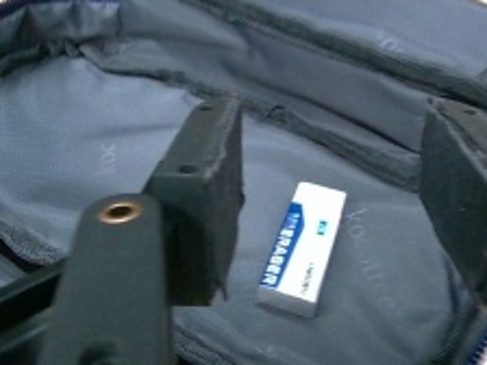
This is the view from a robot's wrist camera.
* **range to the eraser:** 158 mm.
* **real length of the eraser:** 44 mm.
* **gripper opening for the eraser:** 19 mm.
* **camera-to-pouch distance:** 194 mm.
